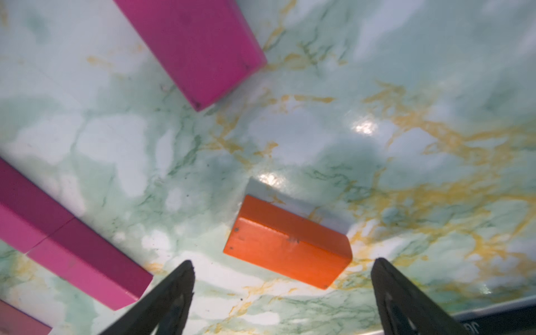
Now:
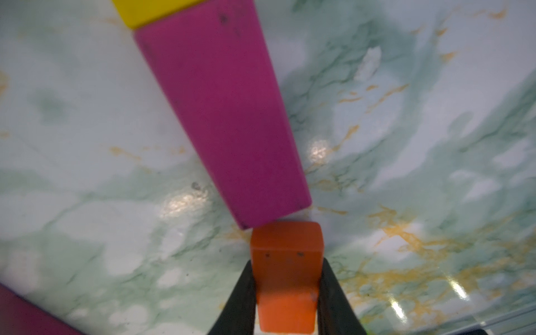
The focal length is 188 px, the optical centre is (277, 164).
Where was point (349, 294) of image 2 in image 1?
[370, 222]
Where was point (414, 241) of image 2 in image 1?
[446, 135]
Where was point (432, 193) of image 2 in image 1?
[458, 51]
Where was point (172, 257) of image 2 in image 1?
[169, 175]
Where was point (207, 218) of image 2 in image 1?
[185, 126]
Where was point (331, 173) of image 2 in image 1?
[297, 43]
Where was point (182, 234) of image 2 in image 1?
[169, 148]
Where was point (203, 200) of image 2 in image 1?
[174, 104]
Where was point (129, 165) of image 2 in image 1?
[107, 75]
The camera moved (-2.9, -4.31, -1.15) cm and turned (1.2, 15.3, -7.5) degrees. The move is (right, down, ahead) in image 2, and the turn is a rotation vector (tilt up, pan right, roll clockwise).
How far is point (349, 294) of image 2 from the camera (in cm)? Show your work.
Same point in image 1: (370, 222)
Lens distortion: small, but non-square pixels can throw off triangulation
Depth by eye ≈ 12.1 cm
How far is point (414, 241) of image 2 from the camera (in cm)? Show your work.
Same point in image 1: (446, 135)
Lens distortion: small
Without the rotation = (446, 135) rotated by (-1.2, -15.3, 7.5) degrees = (373, 159)
Disparity in y = 159 - 241 = -82 px
Pixels from centre = 159 - 164 = -5 px
Depth = (focal length · move down - pixels from centre · move ahead) / disparity = (188 · (-4.31) - (-5) · (-1.15)) / (-82) = (-810.28 - 5.75) / (-82) = -816.03 / (-82) = 10.0 cm
